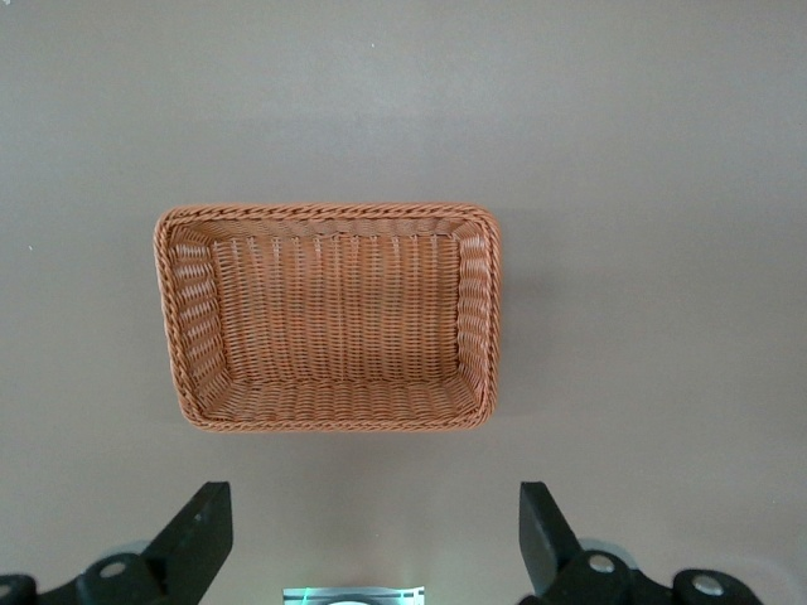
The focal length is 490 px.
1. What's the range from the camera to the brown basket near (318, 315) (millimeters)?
Approx. 561mm
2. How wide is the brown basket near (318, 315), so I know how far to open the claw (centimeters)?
Approx. 24cm
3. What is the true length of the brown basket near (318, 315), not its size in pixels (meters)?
Approx. 0.34m
